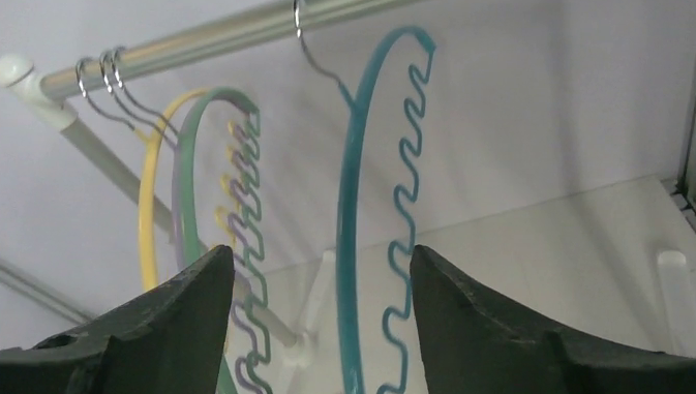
Camera-wise, the rail at pixel (227, 31) or pixel (428, 207), which is closer? Use a full sentence. Of the rail at pixel (227, 31) and pixel (428, 207), the camera is closer to the rail at pixel (227, 31).
depth of pixel (333, 7)
Use a full sentence. Pixel (333, 7) lies at roughly 0.212 m from the camera.
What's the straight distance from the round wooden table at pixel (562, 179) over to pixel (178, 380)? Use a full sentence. This photo doesn't show any round wooden table.
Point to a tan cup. This photo doesn't show any tan cup.
